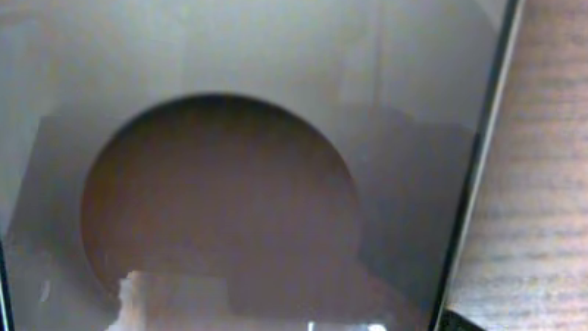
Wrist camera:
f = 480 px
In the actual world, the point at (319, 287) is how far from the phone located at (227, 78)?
4.0 cm

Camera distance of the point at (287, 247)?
8.2 cm

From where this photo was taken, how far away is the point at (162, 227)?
7.8 cm

